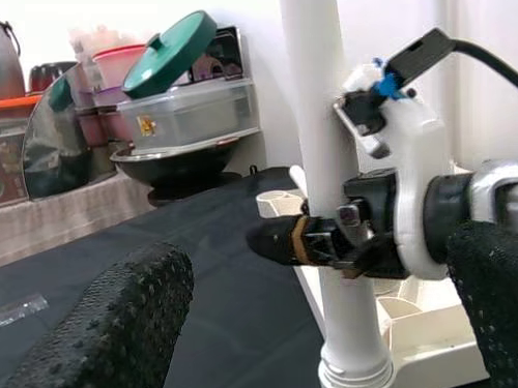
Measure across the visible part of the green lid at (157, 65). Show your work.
Physical size ≈ 26.2 cm
Endpoints: (128, 95), (208, 16)
Size in the image = sqrt((208 - 128)^2 + (95 - 16)^2) = 112 px
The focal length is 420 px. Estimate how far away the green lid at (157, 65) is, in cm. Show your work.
Depth = focal length * physical size / size in the image = 420 * 26.2 / 112 = 98.2 cm
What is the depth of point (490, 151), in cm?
71.4
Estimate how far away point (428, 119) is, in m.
0.203
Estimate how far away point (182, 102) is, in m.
0.961
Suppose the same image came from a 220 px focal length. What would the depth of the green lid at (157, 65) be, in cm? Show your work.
Depth = focal length * physical size / size in the image = 220 * 26.2 / 112 = 51.5 cm
